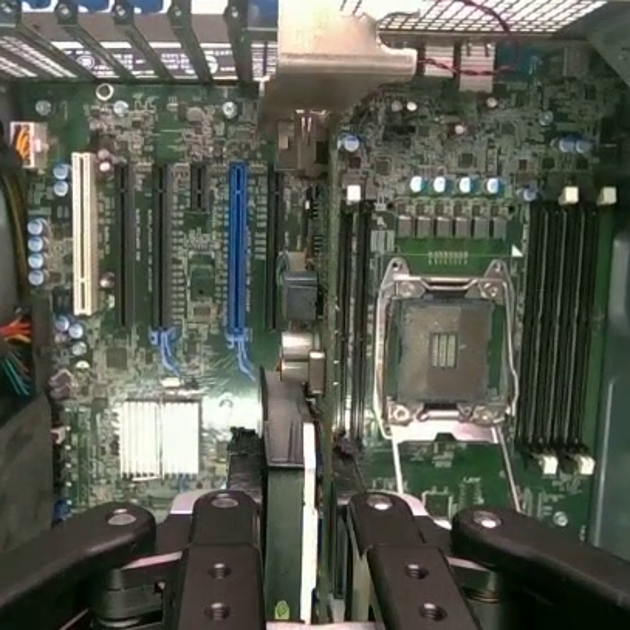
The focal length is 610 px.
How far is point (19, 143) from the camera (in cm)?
30.1
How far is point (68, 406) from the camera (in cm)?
34.4
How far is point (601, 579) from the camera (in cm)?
8.3
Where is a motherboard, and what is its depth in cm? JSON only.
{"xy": [423, 243], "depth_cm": 33.4}
